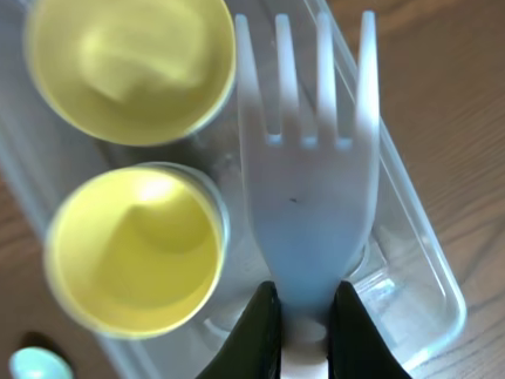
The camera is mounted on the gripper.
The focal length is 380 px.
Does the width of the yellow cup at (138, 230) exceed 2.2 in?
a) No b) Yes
b)
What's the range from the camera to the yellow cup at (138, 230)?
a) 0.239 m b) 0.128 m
a)
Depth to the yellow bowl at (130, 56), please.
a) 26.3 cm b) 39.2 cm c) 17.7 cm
a)
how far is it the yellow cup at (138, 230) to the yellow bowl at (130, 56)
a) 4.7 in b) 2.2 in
a)
